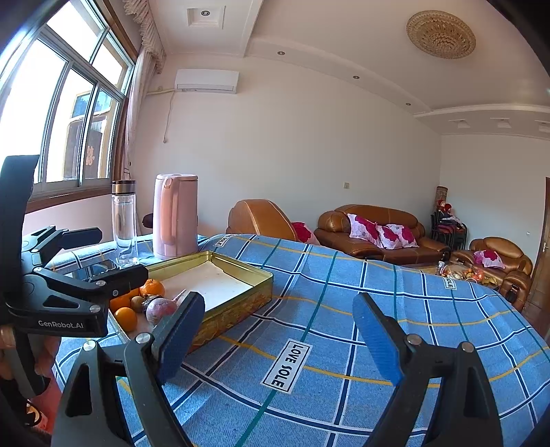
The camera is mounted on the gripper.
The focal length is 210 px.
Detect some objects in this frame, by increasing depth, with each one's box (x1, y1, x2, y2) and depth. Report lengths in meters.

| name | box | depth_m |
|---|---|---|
| orange fruit | [114, 307, 138, 332] | 0.223 |
| gold metal tray | [109, 251, 273, 352] | 0.273 |
| clear glass bottle | [112, 180, 139, 268] | 0.390 |
| pink electric kettle | [153, 174, 198, 260] | 0.493 |
| brown leather armchair | [226, 199, 299, 241] | 1.513 |
| white air conditioner | [174, 69, 239, 94] | 1.967 |
| pink floral pillow | [292, 222, 320, 245] | 2.162 |
| pink floral pillow | [376, 225, 403, 250] | 2.428 |
| pink floral pillow | [348, 214, 384, 248] | 2.432 |
| pink floral pillow | [387, 224, 419, 248] | 2.628 |
| brown leather sofa | [314, 205, 450, 265] | 2.633 |

